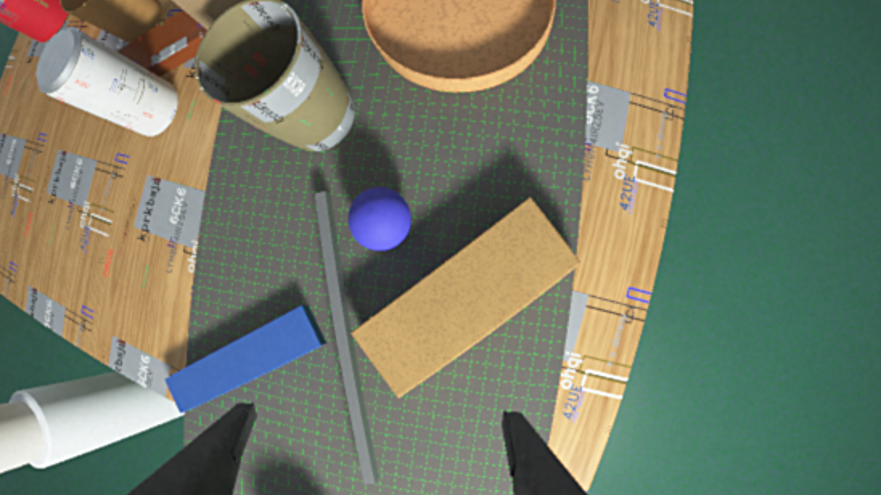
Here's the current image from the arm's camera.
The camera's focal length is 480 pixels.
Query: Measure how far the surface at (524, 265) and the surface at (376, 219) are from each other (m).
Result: 0.099 metres.
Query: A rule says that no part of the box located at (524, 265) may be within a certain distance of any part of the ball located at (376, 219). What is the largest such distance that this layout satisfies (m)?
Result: 0.029 metres.
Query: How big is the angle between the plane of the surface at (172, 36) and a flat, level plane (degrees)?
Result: 0°.
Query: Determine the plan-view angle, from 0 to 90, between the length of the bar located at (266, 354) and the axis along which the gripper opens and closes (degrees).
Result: 28°.
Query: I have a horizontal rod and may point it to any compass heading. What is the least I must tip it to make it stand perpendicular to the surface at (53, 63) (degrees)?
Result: 90°.
